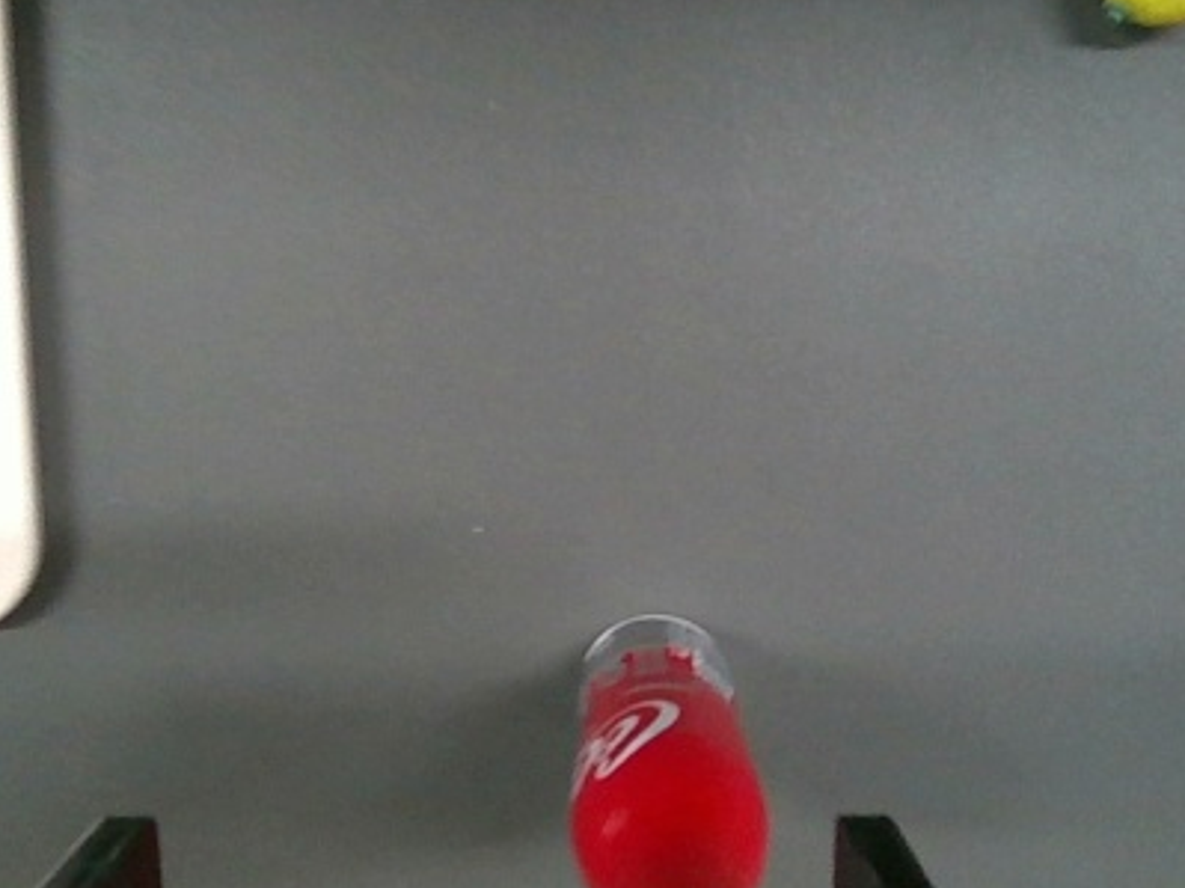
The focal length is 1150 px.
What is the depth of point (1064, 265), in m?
0.376
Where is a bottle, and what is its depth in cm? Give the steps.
Location: (666, 791)
Opposite edges: (579, 868), (764, 822)
Span in pixels = sqrt((764 - 579)^2 + (868 - 822)^2) = 191 px
Physical span: about 4.6 cm
Distance = focal length * physical span / span in pixels = 1150 * 4.6 / 191 = 27.7 cm
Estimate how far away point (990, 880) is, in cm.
40.7
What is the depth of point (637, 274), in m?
0.378
